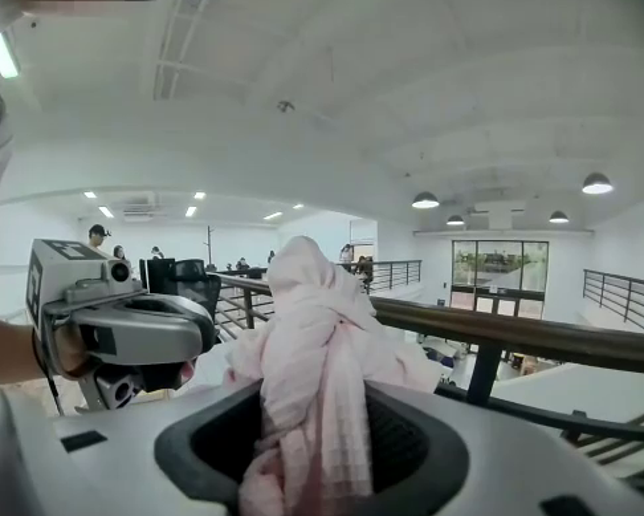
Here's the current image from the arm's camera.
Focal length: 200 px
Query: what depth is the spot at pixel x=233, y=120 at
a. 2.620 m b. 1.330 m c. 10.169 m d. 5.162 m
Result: a
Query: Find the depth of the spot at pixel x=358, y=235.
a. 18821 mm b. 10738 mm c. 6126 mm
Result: c
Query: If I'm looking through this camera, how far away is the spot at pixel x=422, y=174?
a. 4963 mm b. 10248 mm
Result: a
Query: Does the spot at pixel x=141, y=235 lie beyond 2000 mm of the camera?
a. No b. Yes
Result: b
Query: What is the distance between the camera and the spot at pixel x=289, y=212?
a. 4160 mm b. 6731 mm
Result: b
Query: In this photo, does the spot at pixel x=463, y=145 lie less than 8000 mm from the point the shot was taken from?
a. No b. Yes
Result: b
